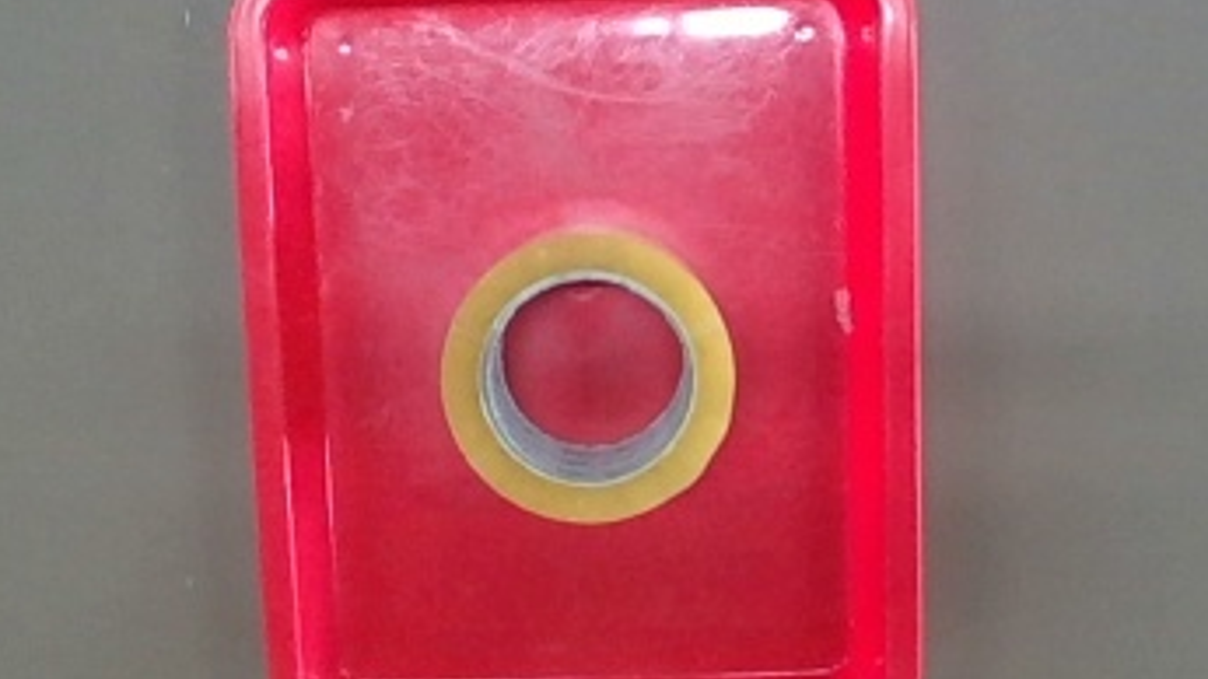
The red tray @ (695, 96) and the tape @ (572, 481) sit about 0.16 metres from each other.
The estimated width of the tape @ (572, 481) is 0.11 metres.
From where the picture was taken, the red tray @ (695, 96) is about 0.55 metres away.
